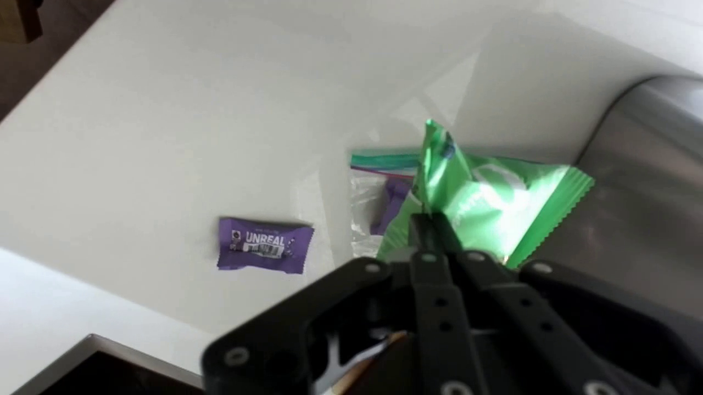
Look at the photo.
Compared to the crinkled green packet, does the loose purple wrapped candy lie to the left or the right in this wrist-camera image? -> Left.
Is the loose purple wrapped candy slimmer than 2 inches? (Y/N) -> Y.
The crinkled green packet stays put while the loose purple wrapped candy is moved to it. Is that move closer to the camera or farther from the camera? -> Closer.
